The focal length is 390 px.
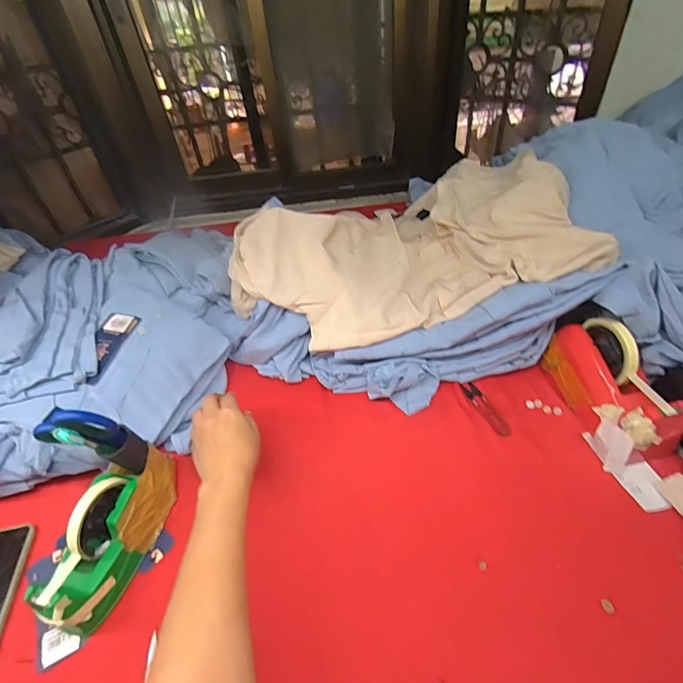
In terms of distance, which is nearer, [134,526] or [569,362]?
[134,526]

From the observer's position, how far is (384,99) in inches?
46.08

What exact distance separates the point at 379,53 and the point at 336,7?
0.211 metres

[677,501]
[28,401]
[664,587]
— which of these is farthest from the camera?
[28,401]

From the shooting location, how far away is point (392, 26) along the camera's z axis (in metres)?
1.060

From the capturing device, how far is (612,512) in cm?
44.9

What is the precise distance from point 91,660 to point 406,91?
1.358 metres

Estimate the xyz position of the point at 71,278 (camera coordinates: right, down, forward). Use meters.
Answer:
(-0.448, -0.105, 0.648)

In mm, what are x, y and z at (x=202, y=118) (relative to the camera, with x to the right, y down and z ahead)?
(-482, -774, 1359)

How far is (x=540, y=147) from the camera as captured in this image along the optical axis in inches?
26.46

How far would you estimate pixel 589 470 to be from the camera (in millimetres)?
489

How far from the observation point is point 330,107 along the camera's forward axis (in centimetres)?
131.8

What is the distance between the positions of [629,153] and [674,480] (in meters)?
0.441

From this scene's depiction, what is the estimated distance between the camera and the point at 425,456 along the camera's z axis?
53.1 centimetres

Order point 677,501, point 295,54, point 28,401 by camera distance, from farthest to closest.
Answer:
point 295,54
point 28,401
point 677,501

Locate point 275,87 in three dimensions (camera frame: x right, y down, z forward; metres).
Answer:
(-0.189, -0.724, 1.115)

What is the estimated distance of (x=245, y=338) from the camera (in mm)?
633

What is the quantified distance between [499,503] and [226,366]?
0.450 metres

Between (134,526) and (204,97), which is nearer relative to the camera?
(134,526)

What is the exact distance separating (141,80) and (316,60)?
21.11 inches

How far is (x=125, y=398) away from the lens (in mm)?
539

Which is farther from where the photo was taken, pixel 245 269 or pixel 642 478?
pixel 245 269

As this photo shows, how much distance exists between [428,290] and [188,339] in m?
0.383
